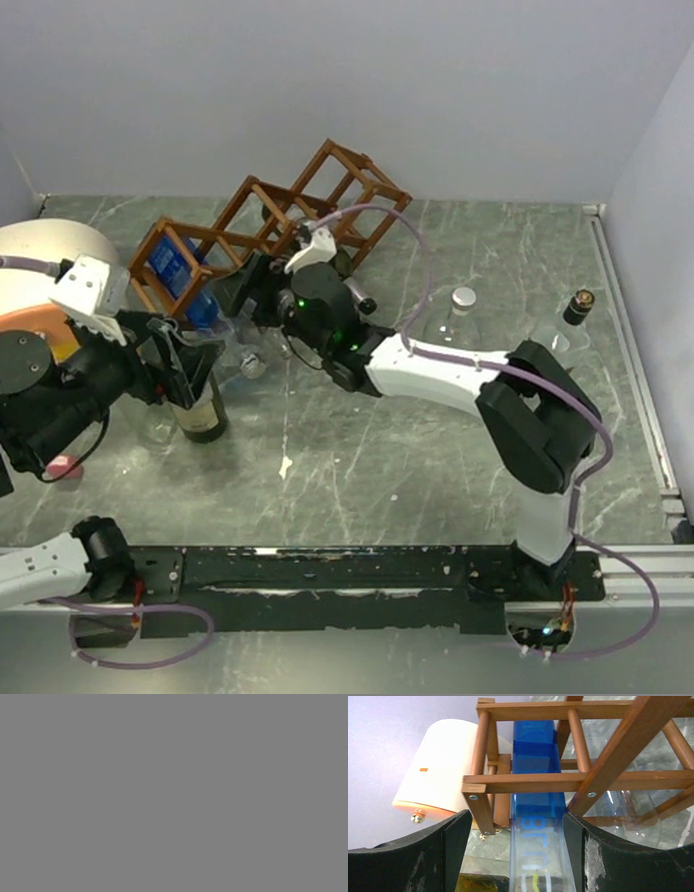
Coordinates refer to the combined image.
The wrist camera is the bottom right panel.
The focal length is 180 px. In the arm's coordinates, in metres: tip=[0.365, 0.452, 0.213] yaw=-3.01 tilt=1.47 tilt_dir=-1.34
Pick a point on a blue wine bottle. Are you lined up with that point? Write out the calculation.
Blue wine bottle: pixel (536, 798)
Going straight down, the gripper lands at: (552, 830)
Gap right in the picture ≈ -0.010 m
Gap up in the picture ≈ 0.036 m
Picture right, in the arm's axes = (cos(yaw), sin(yaw)) = (cos(-3.01), sin(-3.01)) = (-0.991, -0.131)
Picture up, in the arm's axes = (-sin(yaw), cos(yaw)) = (0.131, -0.991)
Move = gap right · picture right + gap up · picture up = -0.010 · (-0.991, -0.131) + 0.036 · (0.131, -0.991) = (0.015, -0.034) m
Goal = tip + move = (0.365, 0.452) + (0.015, -0.034) = (0.380, 0.418) m
Distance to move = √(0.015² + (-0.034)²) = 0.037 m
Lined up (within 0.02 m)? 0.037 ≥ 0.02, so no
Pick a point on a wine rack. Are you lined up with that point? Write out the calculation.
Wine rack: pixel (576, 781)
Going straight down, the gripper lands at: (552, 830)
Gap right in the picture ≈ 0.045 m
Gap up in the picture ≈ 0.026 m
Picture right, in the arm's axes = (cos(yaw), sin(yaw)) = (cos(-3.01), sin(-3.01)) = (-0.991, -0.131)
Picture up, in the arm's axes = (-sin(yaw), cos(yaw)) = (0.131, -0.991)
Move = gap right · picture right + gap up · picture up = 0.045 · (-0.991, -0.131) + 0.026 · (0.131, -0.991) = (-0.041, -0.032) m
Goal = tip + move = (0.365, 0.452) + (-0.041, -0.032) = (0.324, 0.420) m
Distance to move = √((-0.041)² + (-0.032)²) = 0.052 m
Lined up (within 0.02 m)? 0.052 ≥ 0.02, so no
